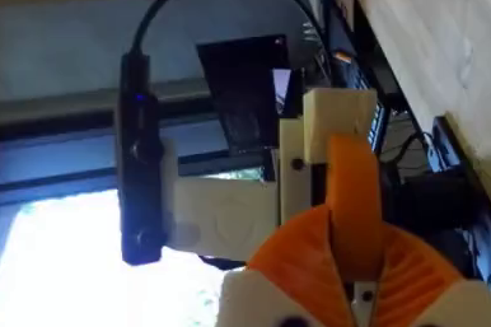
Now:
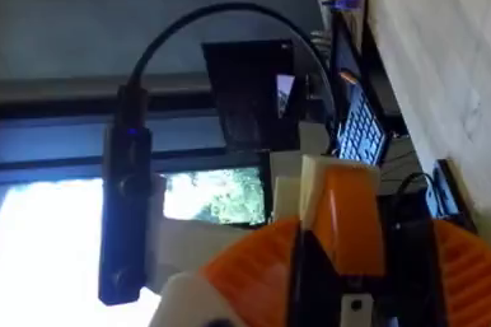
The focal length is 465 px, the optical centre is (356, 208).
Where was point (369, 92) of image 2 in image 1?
[365, 68]
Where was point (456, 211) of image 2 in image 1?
[457, 162]
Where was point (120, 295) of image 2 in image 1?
[143, 255]
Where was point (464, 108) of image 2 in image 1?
[458, 60]
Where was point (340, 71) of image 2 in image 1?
[334, 53]
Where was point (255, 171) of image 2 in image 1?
[258, 171]
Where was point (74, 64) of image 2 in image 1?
[72, 79]
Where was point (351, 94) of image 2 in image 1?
[348, 74]
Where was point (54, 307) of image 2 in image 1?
[72, 319]
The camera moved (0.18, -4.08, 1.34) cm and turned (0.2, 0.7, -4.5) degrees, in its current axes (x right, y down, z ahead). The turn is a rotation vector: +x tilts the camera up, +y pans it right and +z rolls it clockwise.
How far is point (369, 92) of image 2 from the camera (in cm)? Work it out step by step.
In image 1: (365, 68)
Lens distortion: small
Without the rotation = (365, 68) rotated by (-0.2, -0.7, 4.5) degrees = (370, 71)
Disparity in y = 71 - 92 = -21 px
Pixels from centre = 71 - 208 = -137 px
Depth = (focal length × move down - pixels from centre × move ahead) / disparity = (465 × (-4.08) - (-137) × 1.34) / (-21) = (-1897.2 - (-183.58)) / (-21) = -1713.62 / (-21) = 81.6 cm
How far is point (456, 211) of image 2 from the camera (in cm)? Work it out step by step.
In image 1: (457, 162)
Lens distortion: small
Without the rotation = (457, 162) rotated by (-0.2, -0.7, 4.5) degrees = (454, 172)
Disparity in y = 172 - 211 = -39 px
Pixels from centre = 172 - 208 = -36 px
Depth = (focal length × move down - pixels from centre × move ahead) / disparity = (465 × (-4.08) - (-36) × 1.34) / (-39) = (-1897.2 - (-48.24)) / (-39) = -1848.96 / (-39) = 47.4 cm
